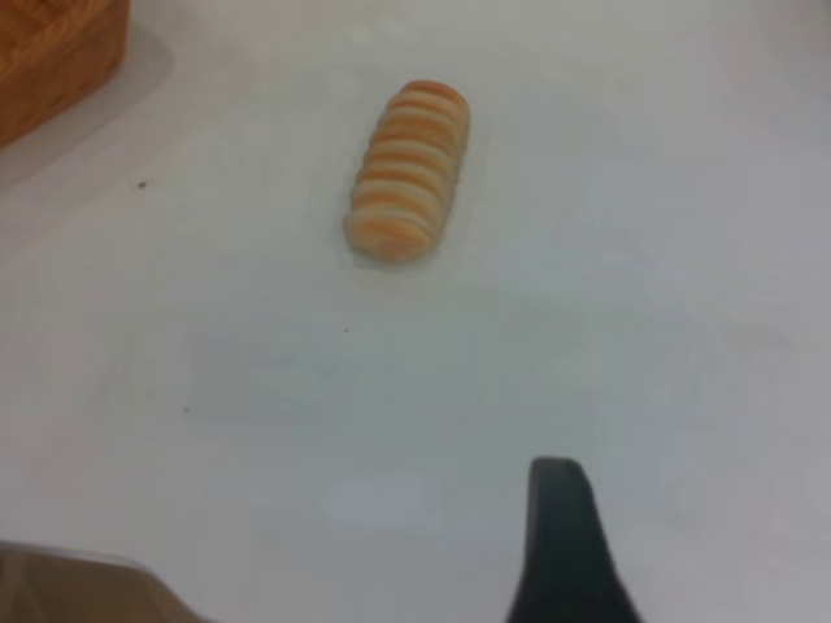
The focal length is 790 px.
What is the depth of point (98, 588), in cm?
39.9
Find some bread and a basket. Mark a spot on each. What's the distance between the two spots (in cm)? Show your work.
Bread: pixel (407, 170), depth ≈ 50.1 cm
Basket: pixel (53, 59), depth ≈ 49.9 cm
Difference across the image ≈ 23.1 cm
Depth difference = 50.1 - 49.9 = 0.2 cm
Total distance = √(difference across the image² + depth difference²) = √(23.1² + 0.2²) = 23.1 cm
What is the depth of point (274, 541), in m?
0.416
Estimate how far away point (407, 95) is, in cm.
52.8
